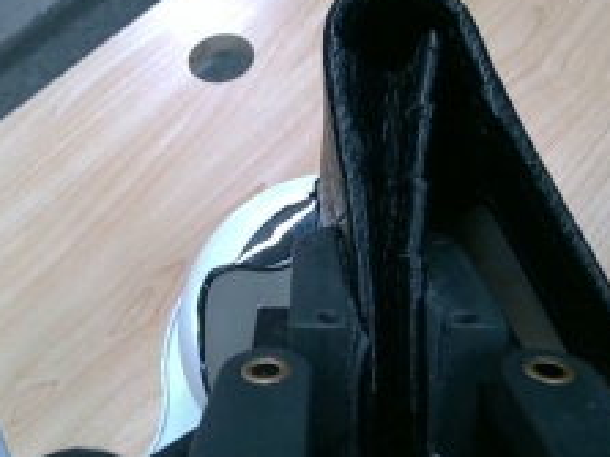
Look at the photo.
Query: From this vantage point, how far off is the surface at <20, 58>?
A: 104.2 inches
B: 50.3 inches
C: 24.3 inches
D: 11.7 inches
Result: B: 50.3 inches
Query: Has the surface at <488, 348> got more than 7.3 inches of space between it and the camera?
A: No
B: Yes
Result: A: No
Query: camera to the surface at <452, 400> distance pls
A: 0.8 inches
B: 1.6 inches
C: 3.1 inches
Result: C: 3.1 inches
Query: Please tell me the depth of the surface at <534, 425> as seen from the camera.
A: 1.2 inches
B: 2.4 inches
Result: B: 2.4 inches
